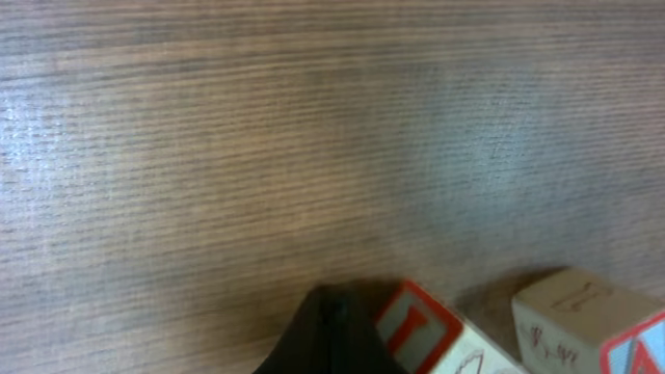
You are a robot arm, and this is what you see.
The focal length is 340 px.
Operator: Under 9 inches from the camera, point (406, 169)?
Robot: Yes.
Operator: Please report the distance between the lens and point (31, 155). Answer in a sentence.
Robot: That's 3.0 inches.
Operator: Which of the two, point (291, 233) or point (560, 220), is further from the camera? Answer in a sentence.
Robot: Point (560, 220) is the farther one.
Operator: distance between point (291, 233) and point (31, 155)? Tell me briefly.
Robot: Roughly 2.5 inches in a straight line.
